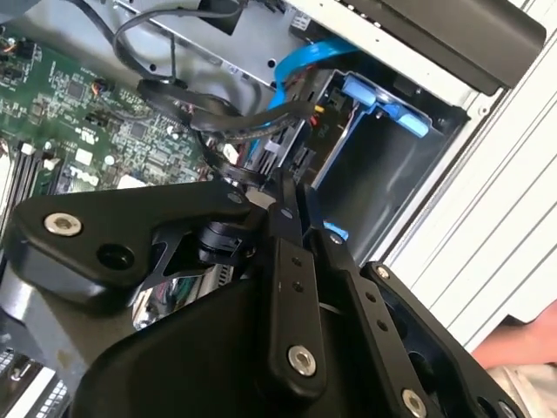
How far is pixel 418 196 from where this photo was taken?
181 millimetres

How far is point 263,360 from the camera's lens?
6.5 cm

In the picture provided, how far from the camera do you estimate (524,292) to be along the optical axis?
406mm

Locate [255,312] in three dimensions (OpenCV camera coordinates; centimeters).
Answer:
(-0.5, 2.5, 8.2)

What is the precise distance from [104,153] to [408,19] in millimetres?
278

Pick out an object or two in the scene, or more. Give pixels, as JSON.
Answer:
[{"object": "disk wire", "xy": [217, 123]}]

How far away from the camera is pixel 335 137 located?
18.3cm

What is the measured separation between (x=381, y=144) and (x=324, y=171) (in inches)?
3.18

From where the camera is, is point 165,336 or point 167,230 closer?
point 165,336

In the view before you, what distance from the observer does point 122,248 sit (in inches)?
2.92

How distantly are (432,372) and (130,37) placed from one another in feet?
1.064

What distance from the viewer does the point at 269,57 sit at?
216 millimetres

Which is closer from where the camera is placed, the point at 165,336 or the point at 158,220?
the point at 165,336

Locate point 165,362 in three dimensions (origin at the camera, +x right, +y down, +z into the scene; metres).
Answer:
(-0.020, 0.028, 0.061)

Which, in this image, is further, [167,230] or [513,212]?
[513,212]

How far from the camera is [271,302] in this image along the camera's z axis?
0.251 ft

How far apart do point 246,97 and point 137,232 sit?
257mm

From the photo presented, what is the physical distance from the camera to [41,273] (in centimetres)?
6.5
